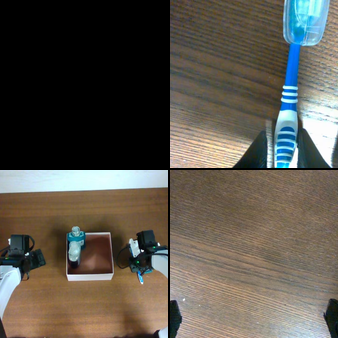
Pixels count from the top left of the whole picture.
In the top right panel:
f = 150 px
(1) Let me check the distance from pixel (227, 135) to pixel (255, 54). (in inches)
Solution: 2.2 in
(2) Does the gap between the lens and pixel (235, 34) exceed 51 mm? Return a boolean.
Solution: True
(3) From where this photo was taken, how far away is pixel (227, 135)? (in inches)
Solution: 4.0 in
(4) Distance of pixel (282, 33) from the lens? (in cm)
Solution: 8.5 cm
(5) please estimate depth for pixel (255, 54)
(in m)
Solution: 0.089 m
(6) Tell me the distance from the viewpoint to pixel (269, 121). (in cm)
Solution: 9.6 cm
